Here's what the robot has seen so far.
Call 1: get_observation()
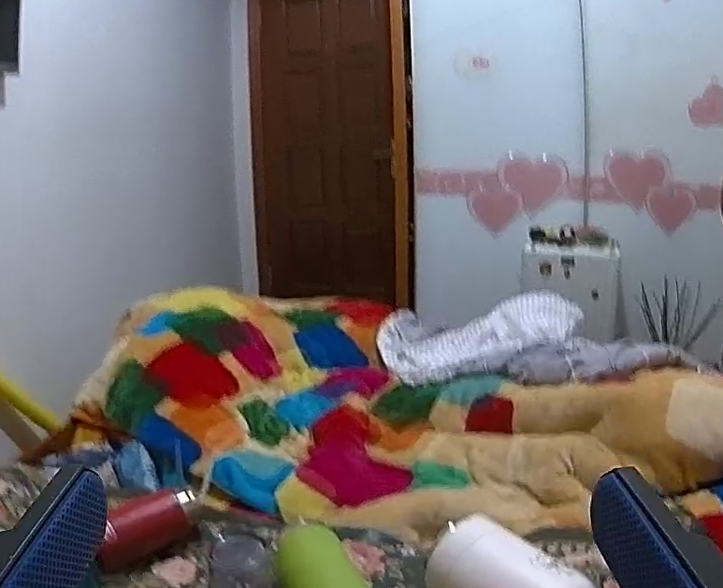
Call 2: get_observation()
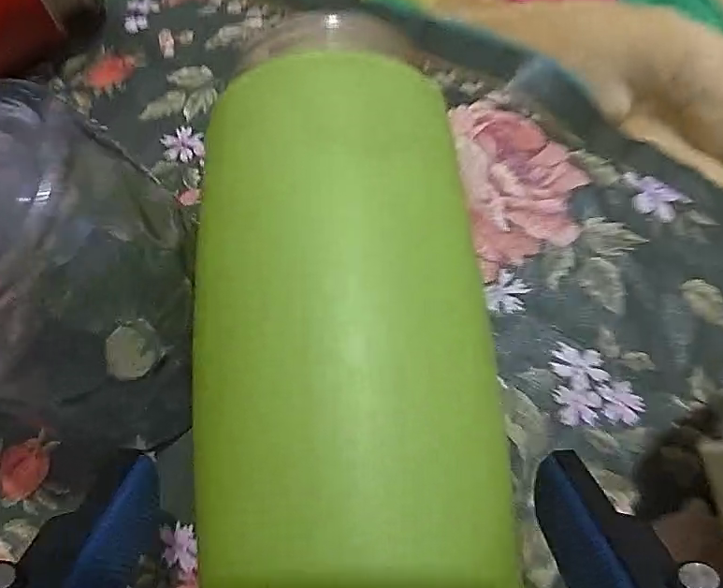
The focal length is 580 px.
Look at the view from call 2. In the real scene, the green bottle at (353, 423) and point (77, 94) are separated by 0.2 m, point to point.
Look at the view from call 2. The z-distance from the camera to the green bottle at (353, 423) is 0.1 m.
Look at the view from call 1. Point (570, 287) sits 1.9 m from the camera.
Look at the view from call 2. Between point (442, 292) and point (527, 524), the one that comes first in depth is point (442, 292).
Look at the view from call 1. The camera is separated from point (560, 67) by 2.1 m.
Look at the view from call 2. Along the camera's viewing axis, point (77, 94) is 0.2 m out.
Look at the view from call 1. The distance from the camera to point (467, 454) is 0.9 m.
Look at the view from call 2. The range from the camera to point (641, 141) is 0.3 m.
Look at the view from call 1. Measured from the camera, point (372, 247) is 3.0 m away.
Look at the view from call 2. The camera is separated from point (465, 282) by 0.1 m.
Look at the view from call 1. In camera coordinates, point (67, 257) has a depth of 1.8 m.
